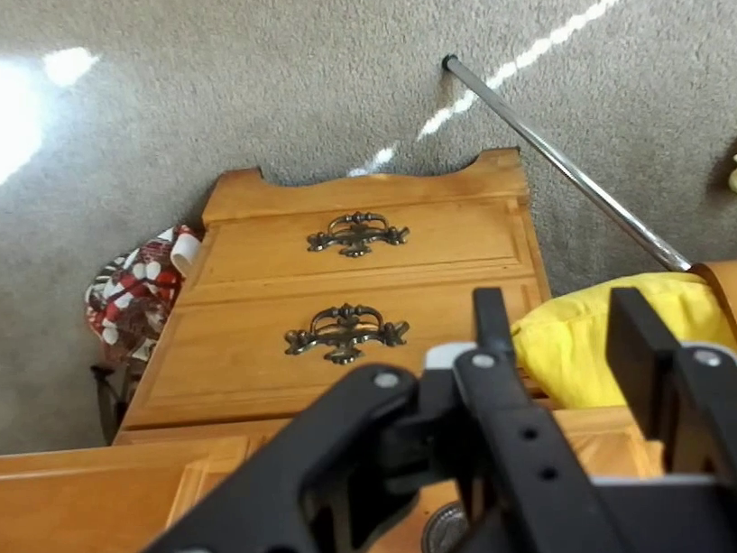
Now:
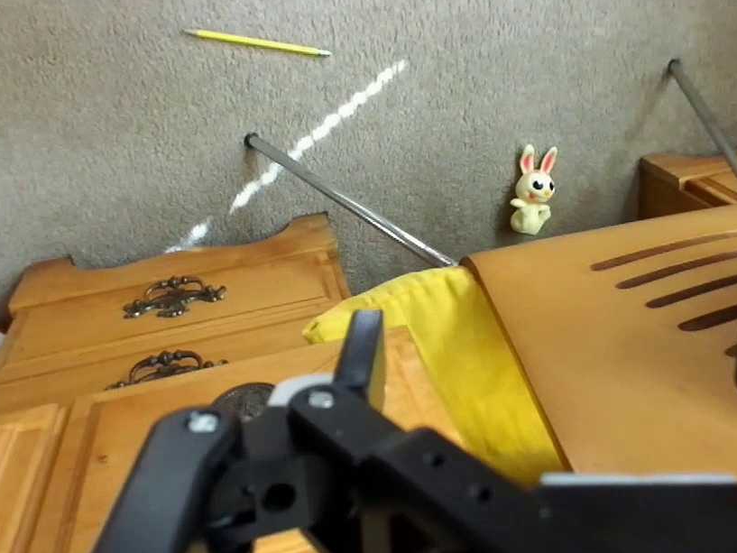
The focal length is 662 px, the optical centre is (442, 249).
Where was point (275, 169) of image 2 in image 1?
[470, 96]
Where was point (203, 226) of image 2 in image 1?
[389, 151]
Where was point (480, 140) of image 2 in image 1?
[711, 80]
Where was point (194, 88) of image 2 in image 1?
[396, 2]
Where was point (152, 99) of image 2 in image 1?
[352, 12]
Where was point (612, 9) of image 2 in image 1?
out of view
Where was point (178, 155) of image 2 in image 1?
[371, 75]
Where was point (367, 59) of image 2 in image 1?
out of view
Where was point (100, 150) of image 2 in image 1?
[295, 63]
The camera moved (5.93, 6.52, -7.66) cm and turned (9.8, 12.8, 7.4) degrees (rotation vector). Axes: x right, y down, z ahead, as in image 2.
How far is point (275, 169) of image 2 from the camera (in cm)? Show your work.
Same point in image 1: (470, 96)
Lens distortion: small
Corrected for the turn = (470, 96) rotated by (-9.8, -12.8, -7.4) degrees = (309, 218)
Parallax in y = 218 − 169 = 49 px
Pixels from centre = 218 − 249 = -31 px
Depth = (focal length × move down − pixels from centre × move ahead) ÷ parallax = (662 × 6.52 − (-31) × (-7.66)) ÷ 49 = (4316.24 − 237.46) ÷ 49 = 4078.78 ÷ 49 = 83.2 cm
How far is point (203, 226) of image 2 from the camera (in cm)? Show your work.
Same point in image 1: (389, 151)
Lens distortion: small
Corrected for the turn = (389, 151) rotated by (-9.8, -12.8, -7.4) degrees = (231, 281)
Parallax in y = 281 − 226 = 55 px
Pixels from centre = 281 − 249 = 32 px
Depth = (focal length × move down − pixels from centre × move ahead) ÷ parallax = (662 × 6.52 − 32 × (-7.66)) ÷ 55 = (4316.24 − (-245.12)) ÷ 55 = 4561.36 ÷ 55 = 82.9 cm
